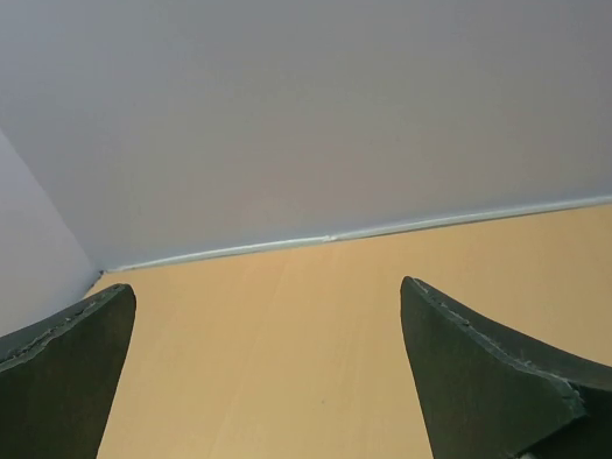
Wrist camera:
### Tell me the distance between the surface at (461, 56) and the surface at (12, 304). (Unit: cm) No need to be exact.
About 95 cm apart.

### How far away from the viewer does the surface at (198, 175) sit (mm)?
Close to 909 mm.

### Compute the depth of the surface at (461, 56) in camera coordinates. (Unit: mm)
It's about 680 mm away.

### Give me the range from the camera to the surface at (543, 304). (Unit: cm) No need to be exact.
That's 61 cm.

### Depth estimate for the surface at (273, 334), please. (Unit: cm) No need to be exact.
Around 72 cm.

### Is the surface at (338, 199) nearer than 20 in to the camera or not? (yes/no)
No.

